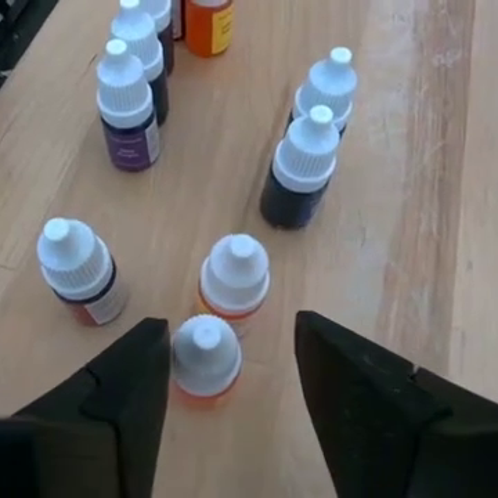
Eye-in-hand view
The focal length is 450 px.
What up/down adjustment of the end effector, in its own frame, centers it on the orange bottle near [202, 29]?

up by 7.6 centimetres

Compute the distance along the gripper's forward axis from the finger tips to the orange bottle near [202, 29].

10.2 centimetres

